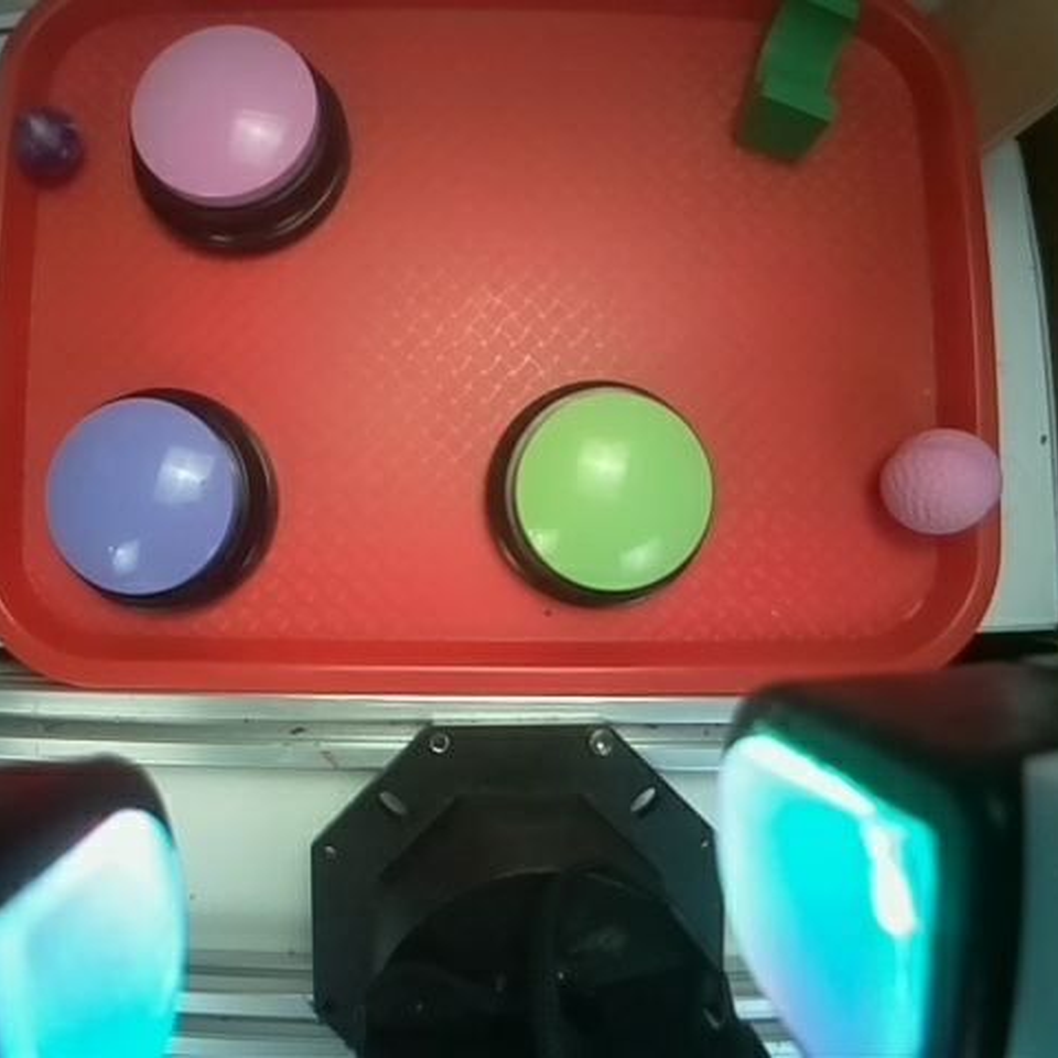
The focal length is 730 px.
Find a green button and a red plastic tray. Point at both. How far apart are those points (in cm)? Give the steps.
Green button: at (609, 472), depth ≈ 25.3 cm
Red plastic tray: at (556, 219), depth ≈ 29.1 cm
Gap in the image plane ≈ 10.7 cm
Depth gap = 29.1 − 25.3 = 3.8 cm
Total distance = √(gap in the image plane² + depth gap²) = √(10.7² + 3.8²) = 11.4 cm
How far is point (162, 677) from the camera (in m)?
0.271
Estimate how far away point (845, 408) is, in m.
0.290
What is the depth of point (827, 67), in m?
0.273
